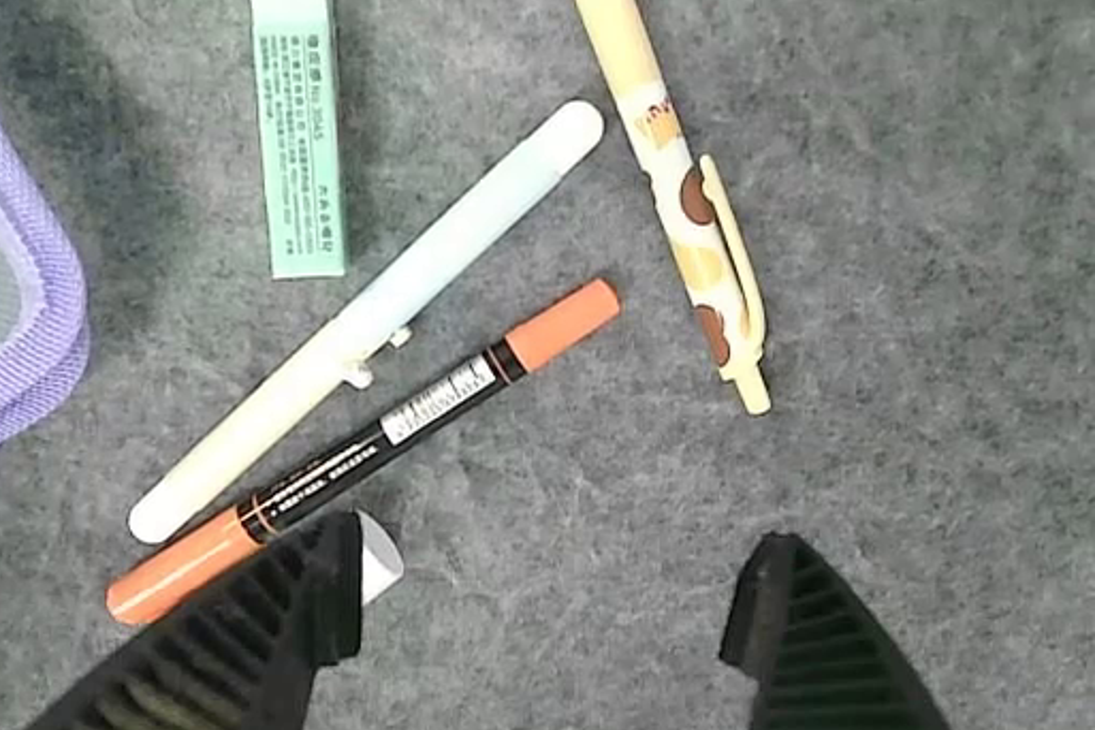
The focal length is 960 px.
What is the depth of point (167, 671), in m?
0.10
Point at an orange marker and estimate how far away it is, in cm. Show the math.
Position in the image: (368, 451)
Edges: (109, 613), (612, 286)
Size in pixels = sqrt((612 - 109)^2 + (613 - 286)^2) = 600 px
Real size ≈ 14.1 cm
Distance = focal length * real size / size in pixels = 960 * 14.1 / 600 = 22.6 cm
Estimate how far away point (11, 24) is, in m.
0.21
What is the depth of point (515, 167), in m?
0.21
